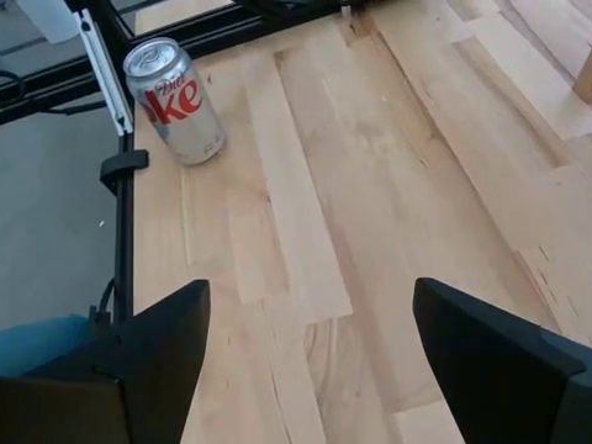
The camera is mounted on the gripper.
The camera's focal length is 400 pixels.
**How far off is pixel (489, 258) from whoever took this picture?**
0.332 meters

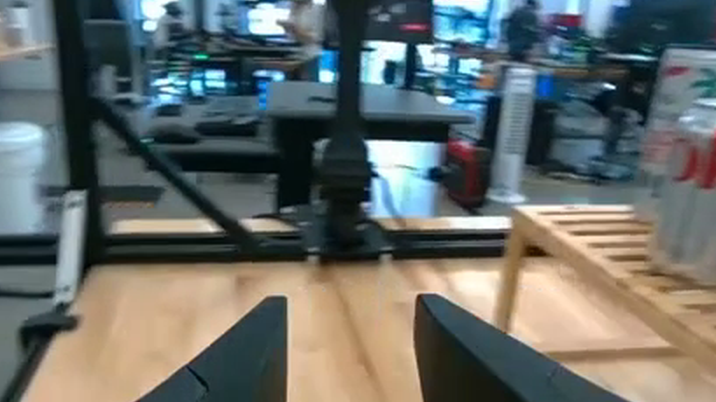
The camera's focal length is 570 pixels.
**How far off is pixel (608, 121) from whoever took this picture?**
5.033 meters

